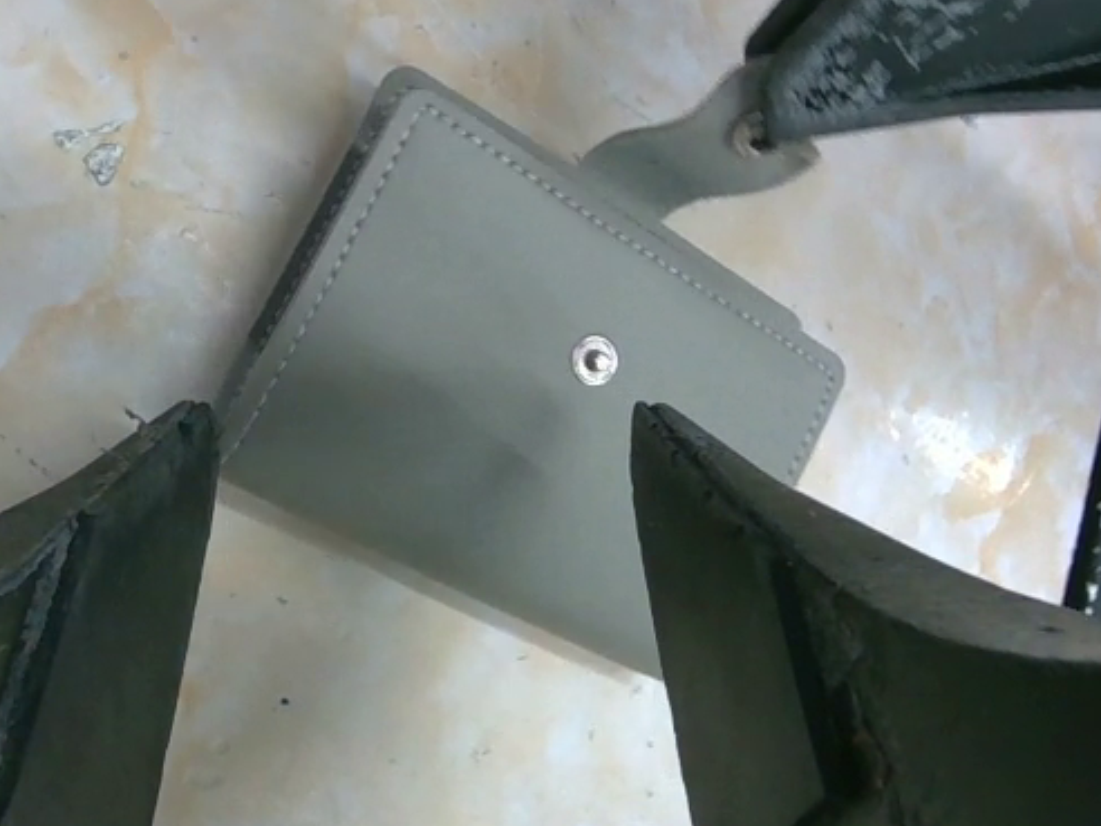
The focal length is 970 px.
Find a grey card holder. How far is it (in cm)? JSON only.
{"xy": [428, 395], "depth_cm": 16.5}
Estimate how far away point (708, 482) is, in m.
0.111
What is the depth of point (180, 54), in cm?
17.7
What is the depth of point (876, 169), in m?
0.259
